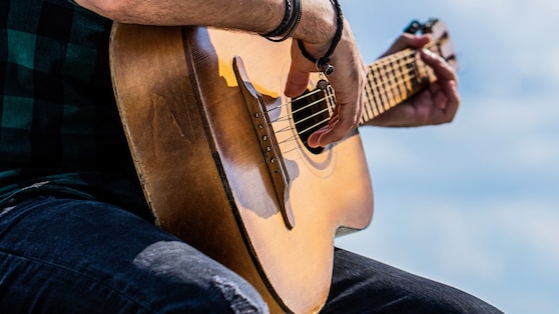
(1) Do you know how wide the guitar neck at pixel 394,82 is?
1: 3.4cm
2: 6.3cm
Solution: 2
(2) The guitar neck at pixel 394,82 or the beaded bracelet at pixel 335,40, which one's closer?
1: the guitar neck
2: the beaded bracelet
Solution: 2
(3) The guitar bridge at pixel 265,140 length?
1: 16.5cm
2: 8.5cm
Solution: 1
(4) Guess how far the guitar bridge at pixel 265,140 is from the lens.
1: 113.3cm
2: 62.3cm
Solution: 1
